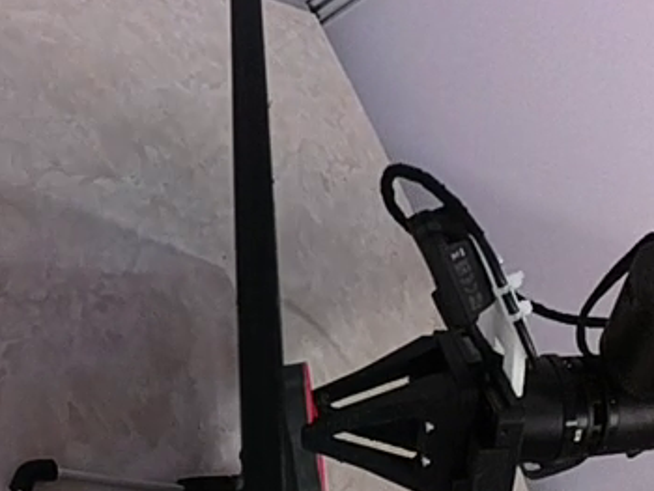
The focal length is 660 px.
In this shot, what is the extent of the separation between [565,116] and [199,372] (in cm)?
55.4

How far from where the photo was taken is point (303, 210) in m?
0.579

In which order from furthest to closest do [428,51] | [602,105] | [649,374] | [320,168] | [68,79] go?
[428,51] → [602,105] → [320,168] → [68,79] → [649,374]

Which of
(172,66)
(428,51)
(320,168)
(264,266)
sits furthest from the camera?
(428,51)

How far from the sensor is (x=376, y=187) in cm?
72.2

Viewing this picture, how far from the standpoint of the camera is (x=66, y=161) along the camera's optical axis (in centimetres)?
37.5

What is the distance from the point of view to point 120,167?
1.356ft

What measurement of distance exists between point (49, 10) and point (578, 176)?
0.591m

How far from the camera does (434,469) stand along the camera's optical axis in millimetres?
324

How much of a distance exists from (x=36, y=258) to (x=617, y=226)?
63.3 cm

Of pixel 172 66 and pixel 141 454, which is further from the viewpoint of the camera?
pixel 172 66

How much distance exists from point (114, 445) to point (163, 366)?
0.063 metres

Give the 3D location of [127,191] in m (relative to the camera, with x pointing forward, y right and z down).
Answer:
(0.410, -0.127, -0.036)

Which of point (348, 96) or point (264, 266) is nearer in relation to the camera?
point (264, 266)

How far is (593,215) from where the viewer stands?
73.8 centimetres

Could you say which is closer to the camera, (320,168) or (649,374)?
(649,374)

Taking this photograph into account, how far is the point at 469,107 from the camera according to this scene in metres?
0.800

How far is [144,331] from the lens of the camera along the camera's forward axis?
0.372m

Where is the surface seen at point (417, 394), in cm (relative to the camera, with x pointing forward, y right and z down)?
(31.5, 4.5, 7.2)

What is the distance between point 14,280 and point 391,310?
390 millimetres

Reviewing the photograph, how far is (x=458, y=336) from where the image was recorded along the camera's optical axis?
1.017 ft

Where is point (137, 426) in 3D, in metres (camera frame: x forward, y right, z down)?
(0.337, -0.102, 0.097)
